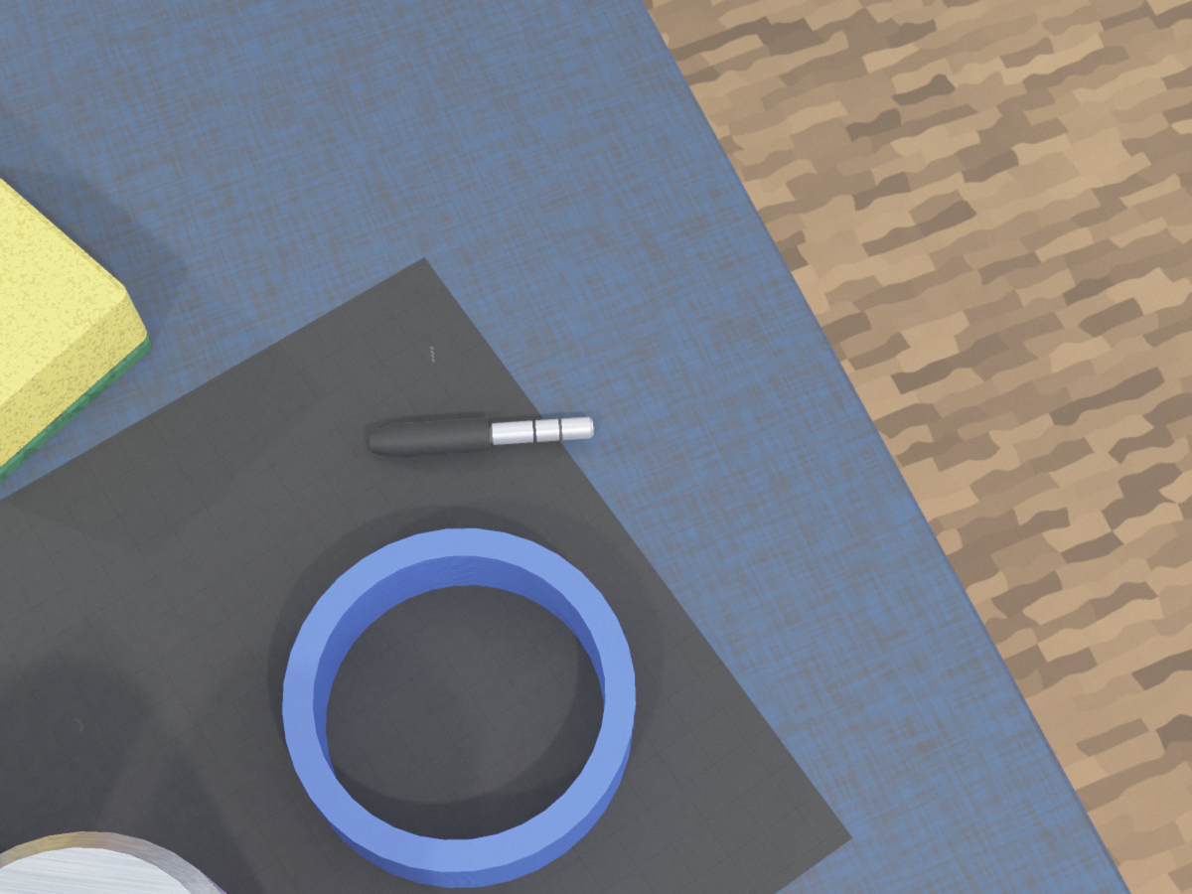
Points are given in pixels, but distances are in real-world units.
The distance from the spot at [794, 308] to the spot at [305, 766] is 20.0 centimeters.
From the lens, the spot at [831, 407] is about 50.0 centimeters away.
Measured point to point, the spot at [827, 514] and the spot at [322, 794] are 16.3 centimeters apart.
